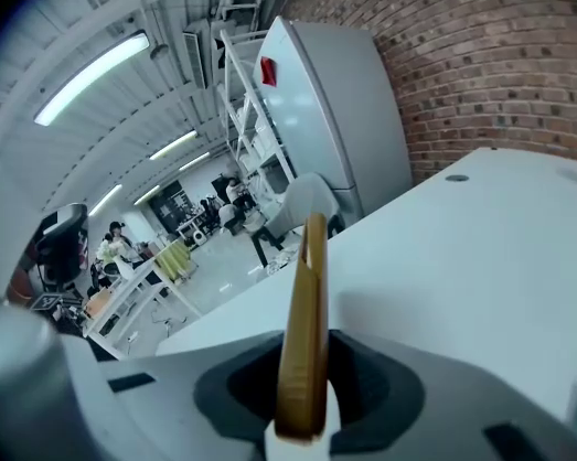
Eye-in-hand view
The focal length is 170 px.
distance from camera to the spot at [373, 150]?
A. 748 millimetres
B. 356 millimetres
A.
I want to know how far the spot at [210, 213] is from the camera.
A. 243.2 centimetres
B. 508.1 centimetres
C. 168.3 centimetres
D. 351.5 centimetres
B.
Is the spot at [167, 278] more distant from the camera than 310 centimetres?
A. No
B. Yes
A.
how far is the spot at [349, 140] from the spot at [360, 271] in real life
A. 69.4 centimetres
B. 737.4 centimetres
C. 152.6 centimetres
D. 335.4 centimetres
A.
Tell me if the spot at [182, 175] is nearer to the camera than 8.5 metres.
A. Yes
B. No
A.
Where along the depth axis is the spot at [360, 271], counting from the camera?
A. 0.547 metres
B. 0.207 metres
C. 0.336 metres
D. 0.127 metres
B.
